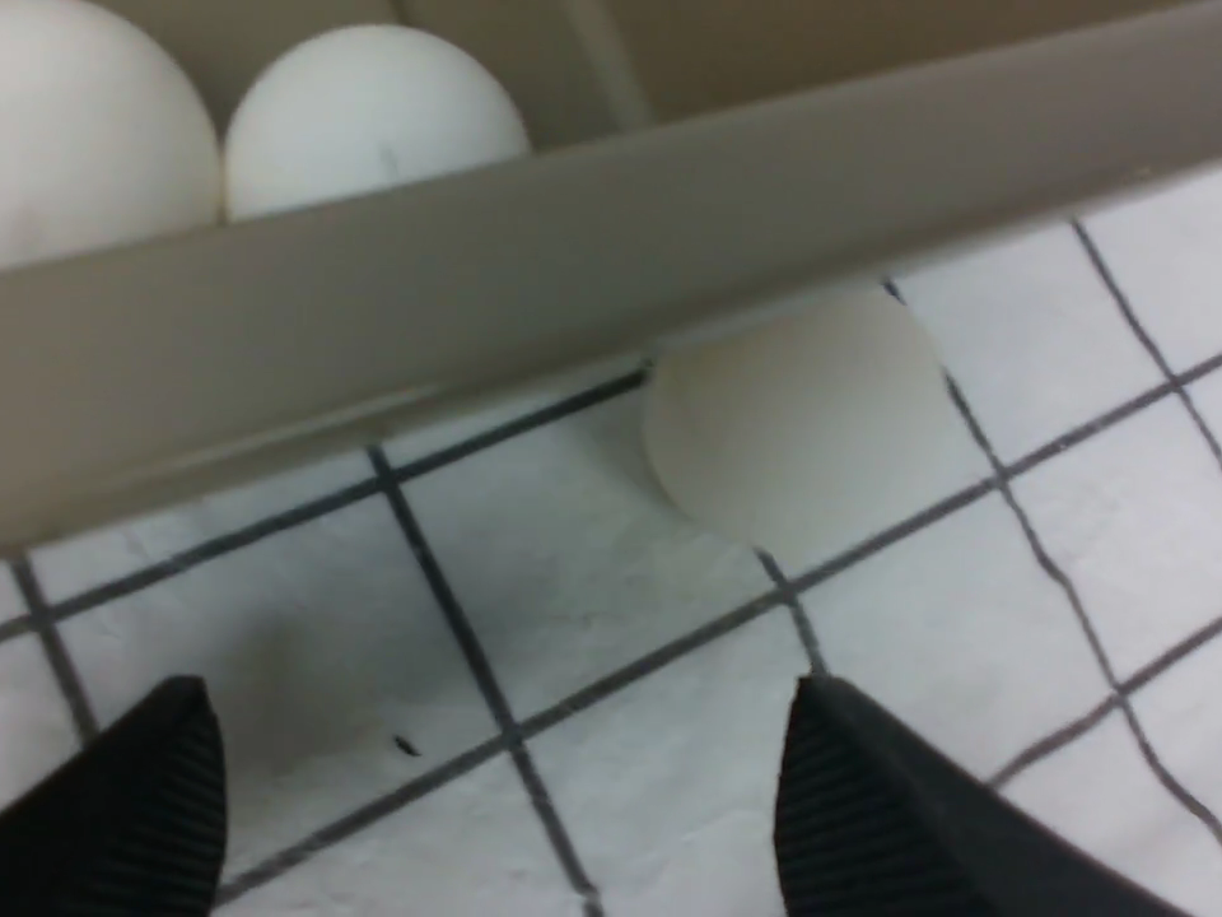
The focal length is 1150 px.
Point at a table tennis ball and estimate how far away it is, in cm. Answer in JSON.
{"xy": [372, 112], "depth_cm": 13.0}
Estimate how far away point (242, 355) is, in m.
0.063
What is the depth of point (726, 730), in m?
0.164
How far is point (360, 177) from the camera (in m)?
0.127
